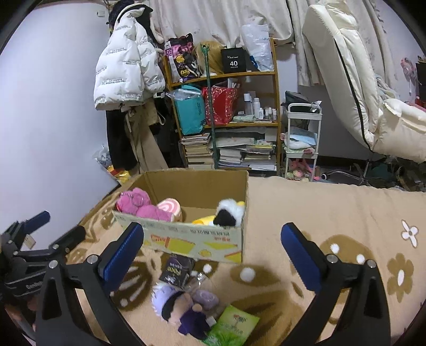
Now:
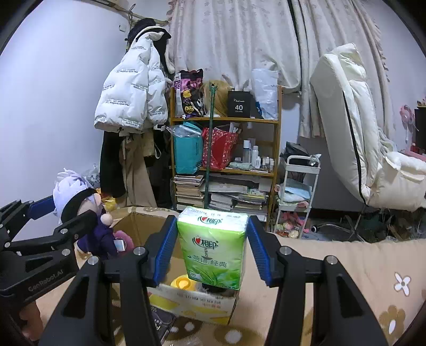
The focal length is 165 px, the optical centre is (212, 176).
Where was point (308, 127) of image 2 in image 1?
[306, 76]
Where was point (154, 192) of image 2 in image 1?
[165, 158]
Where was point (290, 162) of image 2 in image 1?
[291, 110]
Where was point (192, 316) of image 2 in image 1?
[208, 256]
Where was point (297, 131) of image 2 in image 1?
[296, 80]
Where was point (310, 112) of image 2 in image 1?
[306, 61]
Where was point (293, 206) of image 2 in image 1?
[300, 153]
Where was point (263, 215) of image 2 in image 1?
[273, 165]
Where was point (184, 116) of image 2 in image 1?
[181, 80]
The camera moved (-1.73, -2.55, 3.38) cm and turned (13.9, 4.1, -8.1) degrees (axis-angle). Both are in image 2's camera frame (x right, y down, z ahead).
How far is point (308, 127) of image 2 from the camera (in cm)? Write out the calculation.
In image 1: (306, 76)
Lens distortion: too large to triangulate
Estimated depth: about 96.3 cm
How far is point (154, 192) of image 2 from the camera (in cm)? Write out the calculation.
In image 1: (165, 158)
Lens distortion: small
With the camera's turn undone = (165, 158) rotated by (-13.9, -4.1, 8.1) degrees = (152, 191)
Parallax in x = 152 - 154 = -2 px, too small to triangulate
Estimated depth: about 120.5 cm
